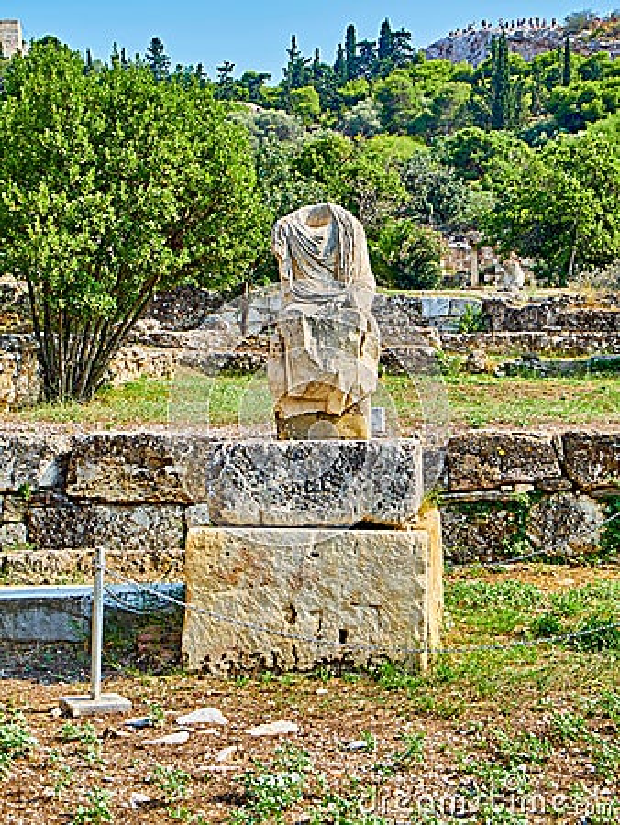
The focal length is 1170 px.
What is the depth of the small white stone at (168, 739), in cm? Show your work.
Opposite edges: (142, 743), (190, 736)
Real size ≈ 19.2 cm
Size in pixels = √((190 - 142)² + (743 - 736)²) = 49 px
Distance from the camera = focal length × real size / size in pixels = 1170 × 19.2 / 49 = 458.4 cm
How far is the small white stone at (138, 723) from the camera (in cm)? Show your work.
Opposite edges: (124, 724), (152, 722)
Real size ≈ 11.7 cm
Size in pixels = √((152 - 124)² + (724 - 722)²) = 28 px
Distance from the camera = focal length × real size / size in pixels = 1170 × 11.7 / 28 = 488.9 cm
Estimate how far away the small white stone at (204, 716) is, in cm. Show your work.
Opposite edges: (175, 720), (227, 719)
Real size ≈ 21.9 cm
Size in pixels = √((227 - 175)² + (720 - 719)²) = 52 px
Distance from the camera = focal length × real size / size in pixels = 1170 × 21.9 / 52 = 492.8 cm
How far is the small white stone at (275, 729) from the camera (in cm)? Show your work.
Opposite edges: (246, 733), (297, 726)
Real size ≈ 21.2 cm
Size in pixels = √((297 - 246)² + (733 - 726)²) = 51 px
Distance from the camera = focal length × real size / size in pixels = 1170 × 21.2 / 51 = 486.4 cm
